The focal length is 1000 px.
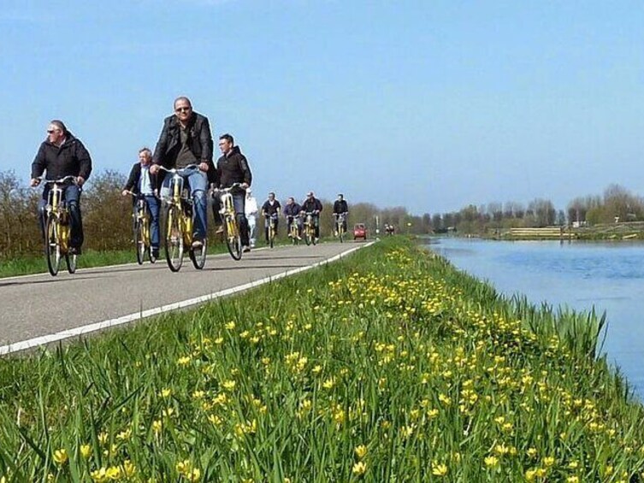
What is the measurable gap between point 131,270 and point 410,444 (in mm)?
11252

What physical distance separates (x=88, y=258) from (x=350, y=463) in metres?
15.5

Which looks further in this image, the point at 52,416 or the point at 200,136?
the point at 200,136

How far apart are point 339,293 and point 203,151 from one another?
4860 millimetres

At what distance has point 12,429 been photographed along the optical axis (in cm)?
302

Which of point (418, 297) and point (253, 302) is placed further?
point (418, 297)

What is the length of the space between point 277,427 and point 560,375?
3928 mm

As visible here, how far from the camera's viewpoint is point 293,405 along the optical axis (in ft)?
11.4

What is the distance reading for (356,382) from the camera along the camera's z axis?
4036 mm

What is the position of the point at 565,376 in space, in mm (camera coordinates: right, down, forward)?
(1547, 858, 6340)

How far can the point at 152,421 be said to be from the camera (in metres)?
3.09

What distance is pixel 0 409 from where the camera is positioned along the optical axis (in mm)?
3398

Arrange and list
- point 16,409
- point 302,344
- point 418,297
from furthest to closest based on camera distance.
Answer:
1. point 418,297
2. point 302,344
3. point 16,409

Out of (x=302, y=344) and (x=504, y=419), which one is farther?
(x=302, y=344)

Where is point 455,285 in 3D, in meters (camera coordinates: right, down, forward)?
(1.63, 0.54, 12.20)

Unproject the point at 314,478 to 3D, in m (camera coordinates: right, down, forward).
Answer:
(-0.02, 0.62, 2.60)

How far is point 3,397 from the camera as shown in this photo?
3.78m

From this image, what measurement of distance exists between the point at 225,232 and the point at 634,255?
20.0 m

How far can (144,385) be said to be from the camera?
363 centimetres

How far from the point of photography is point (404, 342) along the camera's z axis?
553 centimetres

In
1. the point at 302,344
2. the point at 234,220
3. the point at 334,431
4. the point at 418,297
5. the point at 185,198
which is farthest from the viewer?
the point at 234,220

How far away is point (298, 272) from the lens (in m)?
10.8

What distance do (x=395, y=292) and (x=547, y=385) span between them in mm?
3527
